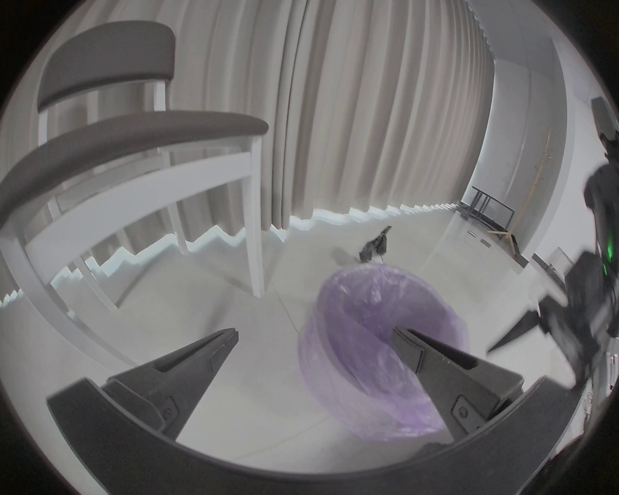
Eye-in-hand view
Q: Where along the depth axis is point (322,217), counting from the camera? No need to be exact.
A: 99cm
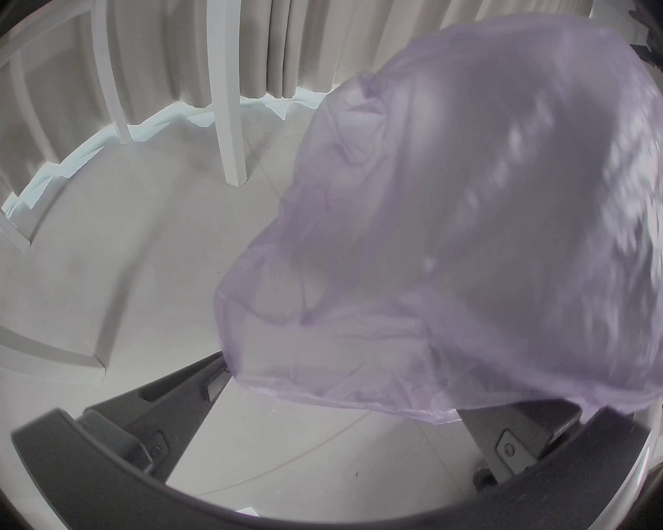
Q: Where along the depth axis is point (225,186), counting from the camera? No need to be exact.
A: 29cm
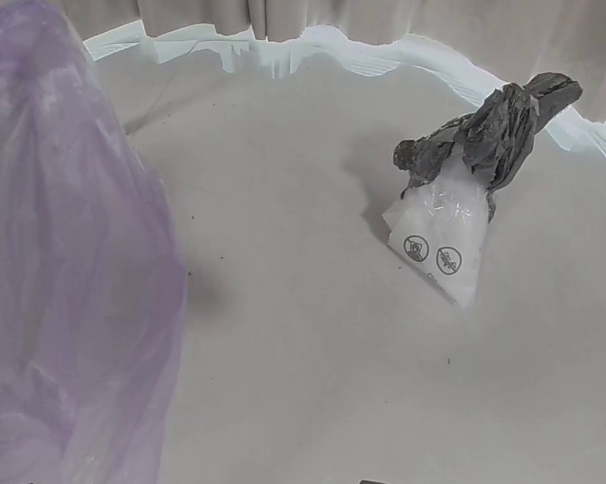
Q: Where along the depth axis is point (316,161), counting from the camera? No need to be exact.
A: 42cm
